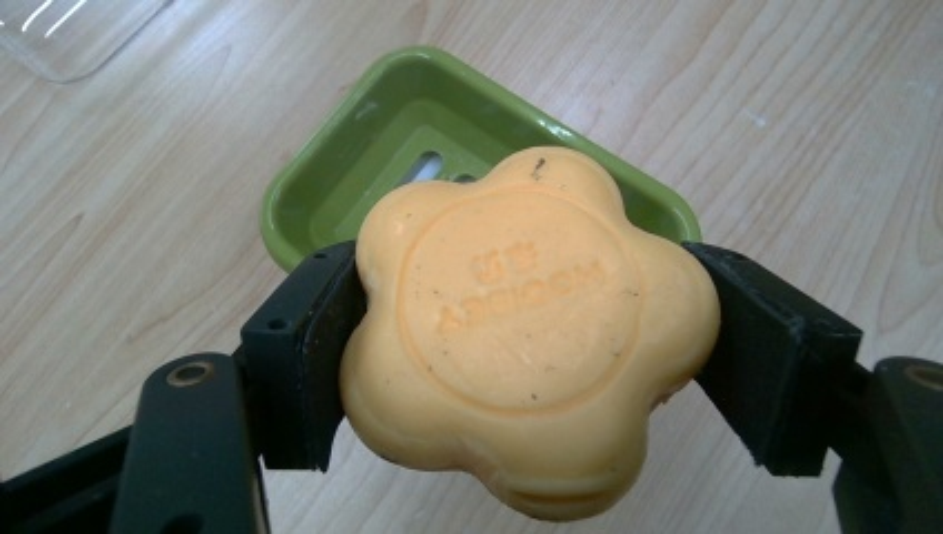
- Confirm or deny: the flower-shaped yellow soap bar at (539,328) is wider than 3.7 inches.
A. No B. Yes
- A
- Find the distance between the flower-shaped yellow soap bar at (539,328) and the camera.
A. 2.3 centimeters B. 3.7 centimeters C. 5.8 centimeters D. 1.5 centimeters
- C
